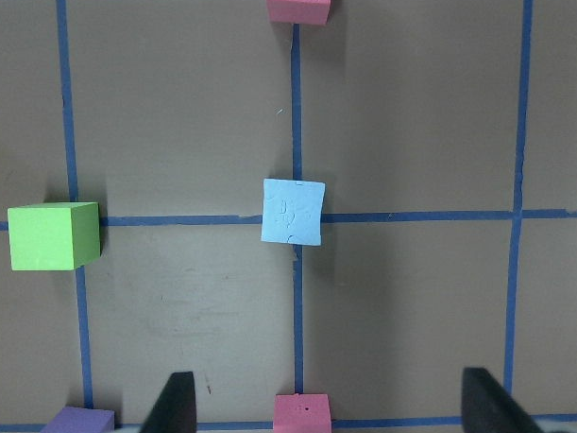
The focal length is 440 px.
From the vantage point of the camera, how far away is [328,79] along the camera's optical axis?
46.3cm

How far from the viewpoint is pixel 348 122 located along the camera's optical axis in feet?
1.533

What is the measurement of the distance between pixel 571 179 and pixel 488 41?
174 millimetres

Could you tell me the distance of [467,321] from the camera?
49.0cm

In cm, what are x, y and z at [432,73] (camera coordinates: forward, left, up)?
(46.2, -15.1, 15.1)

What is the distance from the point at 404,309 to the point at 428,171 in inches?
6.10

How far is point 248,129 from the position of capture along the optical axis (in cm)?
46.8

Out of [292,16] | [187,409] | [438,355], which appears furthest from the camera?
[438,355]

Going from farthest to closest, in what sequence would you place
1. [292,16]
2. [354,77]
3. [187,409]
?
[354,77]
[292,16]
[187,409]

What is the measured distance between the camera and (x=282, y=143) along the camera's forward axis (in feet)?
1.541

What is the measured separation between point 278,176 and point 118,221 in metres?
0.180

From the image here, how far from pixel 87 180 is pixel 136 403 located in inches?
10.13

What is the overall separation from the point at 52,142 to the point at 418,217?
402mm

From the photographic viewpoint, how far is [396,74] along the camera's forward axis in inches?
18.19

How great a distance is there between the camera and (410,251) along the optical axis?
48.2 cm

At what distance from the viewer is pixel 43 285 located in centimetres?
48.4

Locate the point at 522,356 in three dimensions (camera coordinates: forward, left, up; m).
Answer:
(0.494, -0.267, -0.160)

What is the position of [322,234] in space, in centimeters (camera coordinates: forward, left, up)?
(48.0, -3.7, -2.0)

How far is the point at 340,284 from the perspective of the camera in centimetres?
48.5

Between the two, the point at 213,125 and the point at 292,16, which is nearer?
the point at 292,16

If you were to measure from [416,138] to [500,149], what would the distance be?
0.092m

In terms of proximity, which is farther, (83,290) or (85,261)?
(83,290)
